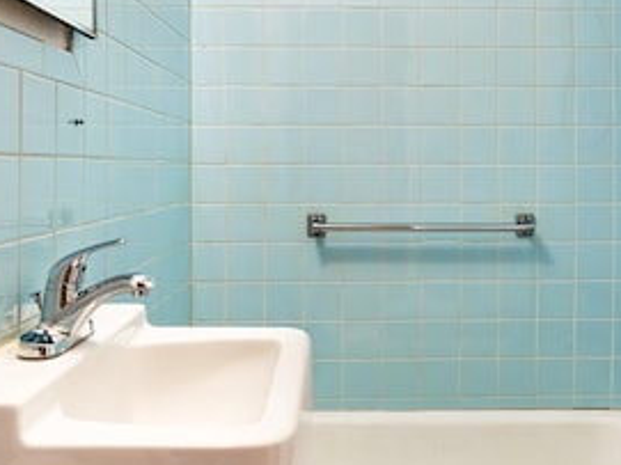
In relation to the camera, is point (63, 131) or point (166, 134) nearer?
point (63, 131)

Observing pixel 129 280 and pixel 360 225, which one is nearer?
pixel 129 280

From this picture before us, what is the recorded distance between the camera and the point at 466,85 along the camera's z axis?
189cm

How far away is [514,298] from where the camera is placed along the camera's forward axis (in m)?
1.91

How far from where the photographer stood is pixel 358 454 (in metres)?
1.89

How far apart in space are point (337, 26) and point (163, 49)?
1.68 ft

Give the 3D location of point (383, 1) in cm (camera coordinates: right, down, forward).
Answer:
(21, -66, 189)

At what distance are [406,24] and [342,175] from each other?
467mm

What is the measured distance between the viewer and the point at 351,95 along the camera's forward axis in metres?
1.92

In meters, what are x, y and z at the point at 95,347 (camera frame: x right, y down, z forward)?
(-0.28, 0.15, 0.94)

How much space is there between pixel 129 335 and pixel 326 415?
1000 mm

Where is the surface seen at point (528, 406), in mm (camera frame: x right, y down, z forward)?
(630, 497, 1932)

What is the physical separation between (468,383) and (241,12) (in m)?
1.24

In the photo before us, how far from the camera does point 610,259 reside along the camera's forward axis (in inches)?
74.1

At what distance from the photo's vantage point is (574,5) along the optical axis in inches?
72.6

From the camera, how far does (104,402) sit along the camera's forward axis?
3.16 feet

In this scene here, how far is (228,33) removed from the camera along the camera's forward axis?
1935mm

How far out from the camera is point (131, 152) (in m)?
1.43

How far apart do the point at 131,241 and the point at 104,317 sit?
0.36 meters

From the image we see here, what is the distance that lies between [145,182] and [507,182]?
99 centimetres

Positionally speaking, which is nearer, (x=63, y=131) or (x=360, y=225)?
(x=63, y=131)
